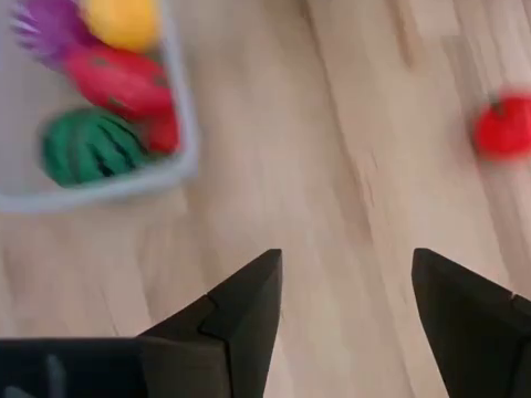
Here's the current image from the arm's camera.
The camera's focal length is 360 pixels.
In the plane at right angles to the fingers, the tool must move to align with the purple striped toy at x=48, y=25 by 7.6 in to the left and 3.3 in up.
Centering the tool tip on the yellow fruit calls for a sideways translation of 5.4 in to the left.
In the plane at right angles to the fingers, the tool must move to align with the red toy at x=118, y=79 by 5.7 in to the left and 1.9 in up.
